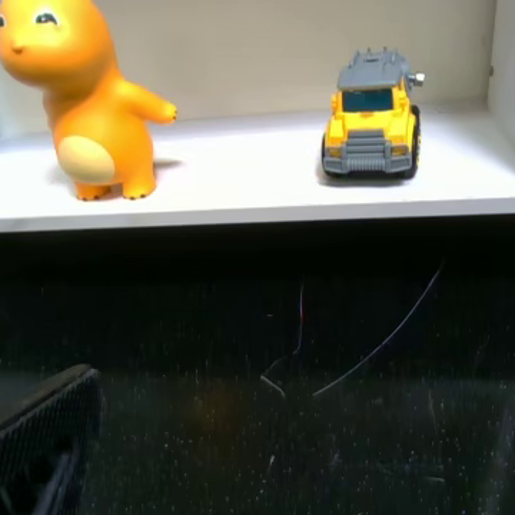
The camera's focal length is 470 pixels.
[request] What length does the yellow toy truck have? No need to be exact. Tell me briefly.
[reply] A ruler laid along the yellow toy truck would read about 8 centimetres.
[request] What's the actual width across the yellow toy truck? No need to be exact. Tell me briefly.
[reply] Edge to edge, the yellow toy truck spans 6 centimetres.
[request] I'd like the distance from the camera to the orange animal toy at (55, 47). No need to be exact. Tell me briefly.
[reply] The range from the camera to the orange animal toy at (55, 47) is 27 centimetres.
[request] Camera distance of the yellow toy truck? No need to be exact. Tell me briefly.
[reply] The depth of the yellow toy truck is 28 centimetres.
